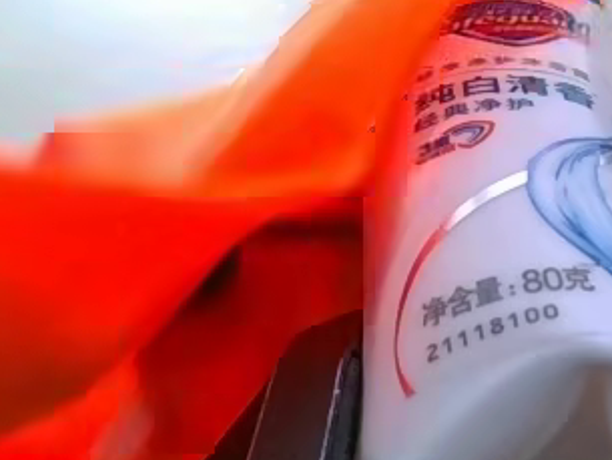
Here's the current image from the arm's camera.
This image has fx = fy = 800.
Point to the white tube. -> (532,356)
Range to the point at (490,278)? Use centimetres. Just the number. -> 6.4
